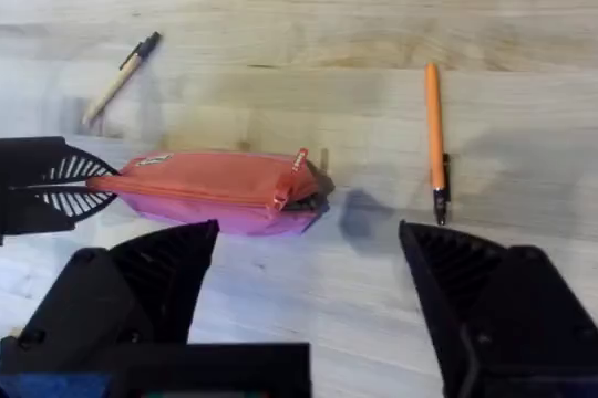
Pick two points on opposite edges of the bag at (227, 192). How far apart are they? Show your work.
True size ≈ 19.1 cm
Endpoints: (120, 196), (319, 190)
Apparent size = √((319 - 120)² + (196 - 190)²) = 199 px
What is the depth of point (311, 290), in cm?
41.7
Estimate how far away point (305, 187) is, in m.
0.358
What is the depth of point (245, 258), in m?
0.440
